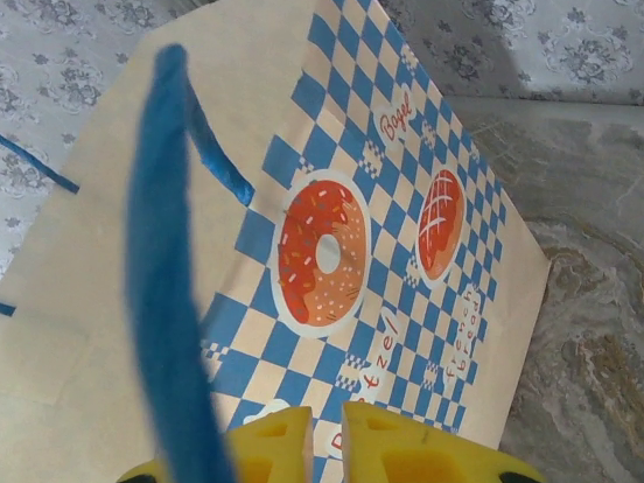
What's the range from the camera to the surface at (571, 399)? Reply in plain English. The surface at (571, 399) is at a depth of 296 millimeters.
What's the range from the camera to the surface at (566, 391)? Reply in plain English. The surface at (566, 391) is at a depth of 300 millimeters.
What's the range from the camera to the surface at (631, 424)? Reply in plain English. The surface at (631, 424) is at a depth of 271 millimeters.
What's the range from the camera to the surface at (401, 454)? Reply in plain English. The surface at (401, 454) is at a depth of 69 millimeters.
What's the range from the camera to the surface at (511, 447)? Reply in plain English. The surface at (511, 447) is at a depth of 303 millimeters.
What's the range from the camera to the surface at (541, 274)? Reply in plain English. The surface at (541, 274) is at a depth of 329 millimeters.
